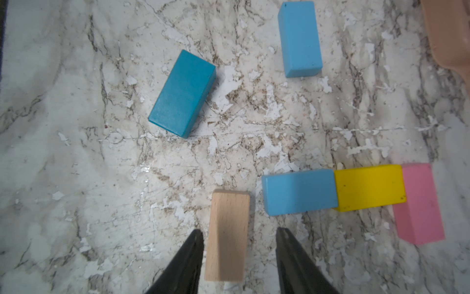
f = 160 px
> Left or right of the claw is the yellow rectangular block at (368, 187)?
right
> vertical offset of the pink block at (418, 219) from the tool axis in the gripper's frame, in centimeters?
2.5 centimeters down
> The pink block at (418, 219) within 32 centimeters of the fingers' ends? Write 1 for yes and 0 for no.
1
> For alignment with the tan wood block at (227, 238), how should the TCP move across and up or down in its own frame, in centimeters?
0.7 centimeters to the left, 2.5 centimeters down
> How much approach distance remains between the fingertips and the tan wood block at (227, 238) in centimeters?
approx. 1.9 centimeters
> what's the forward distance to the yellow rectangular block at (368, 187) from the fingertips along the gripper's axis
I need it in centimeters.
approx. 4.5 centimeters
